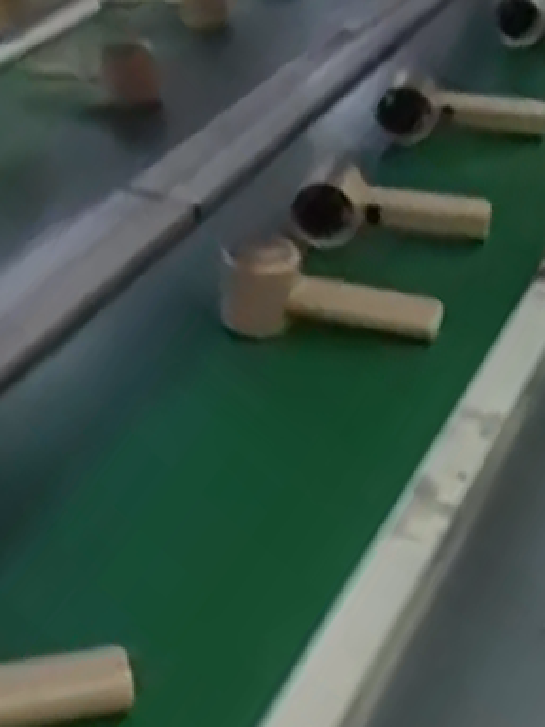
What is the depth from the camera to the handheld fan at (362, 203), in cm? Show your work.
Edge pixels: (289, 213), (491, 203)
Real span across the view ≈ 16.1 cm
Span in pixels = √((491 − 289)² + (213 − 203)²) = 202 px
Focal length ≈ 1290 px
Depth = focal length × real span ÷ span in pixels = 1290 × 16.1 ÷ 202 = 102.8 cm
